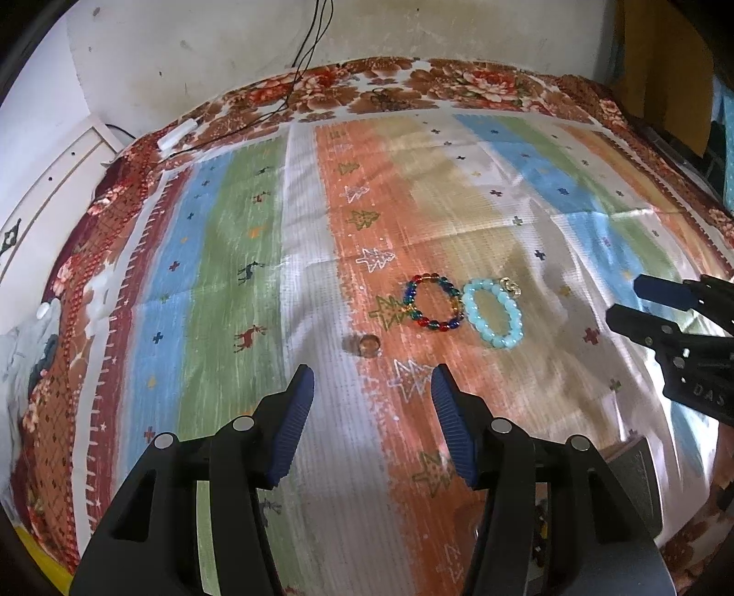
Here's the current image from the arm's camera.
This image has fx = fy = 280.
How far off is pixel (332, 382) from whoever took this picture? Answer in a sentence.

Along the camera's viewing axis, pixel (332, 382) is 22.5 centimeters out.

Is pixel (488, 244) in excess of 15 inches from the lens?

No

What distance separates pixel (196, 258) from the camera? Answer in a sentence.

From the lens, pixel (196, 258) is about 32.4 centimeters away.

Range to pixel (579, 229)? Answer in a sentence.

In camera coordinates, pixel (579, 229) has a depth of 30.3 centimeters.

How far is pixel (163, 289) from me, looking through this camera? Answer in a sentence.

Seen from the camera, pixel (163, 289) lies at a depth of 30.1 centimeters.

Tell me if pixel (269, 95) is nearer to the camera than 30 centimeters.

No

